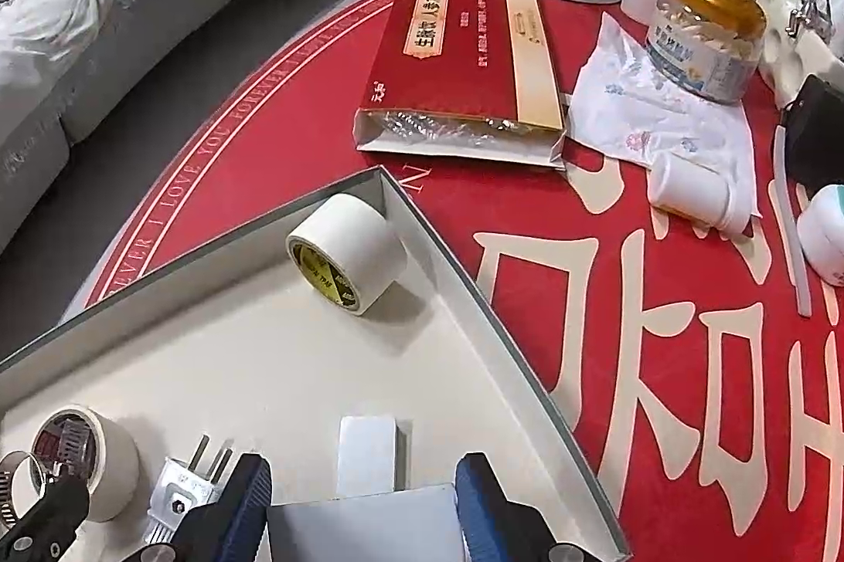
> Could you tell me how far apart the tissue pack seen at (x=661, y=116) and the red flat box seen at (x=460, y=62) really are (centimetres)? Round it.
Approx. 15 centimetres.
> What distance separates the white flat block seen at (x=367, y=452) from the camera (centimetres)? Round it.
Approx. 19 centimetres.
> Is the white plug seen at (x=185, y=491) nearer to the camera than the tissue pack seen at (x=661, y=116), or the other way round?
The white plug.
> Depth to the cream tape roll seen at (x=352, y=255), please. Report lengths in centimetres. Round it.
Approx. 19 centimetres.
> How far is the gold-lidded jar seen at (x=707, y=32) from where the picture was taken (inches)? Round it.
Approx. 9 inches.
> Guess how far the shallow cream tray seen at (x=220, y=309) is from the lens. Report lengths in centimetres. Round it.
Approx. 24 centimetres.
